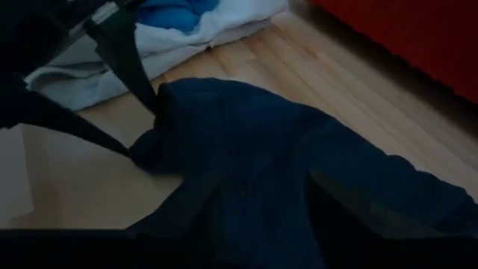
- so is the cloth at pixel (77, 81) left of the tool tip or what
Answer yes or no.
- Yes
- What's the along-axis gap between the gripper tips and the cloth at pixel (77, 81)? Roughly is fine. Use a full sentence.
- Only counting the approach direction, the cloth at pixel (77, 81) is forward of the fingertip plane by 0.14 m.
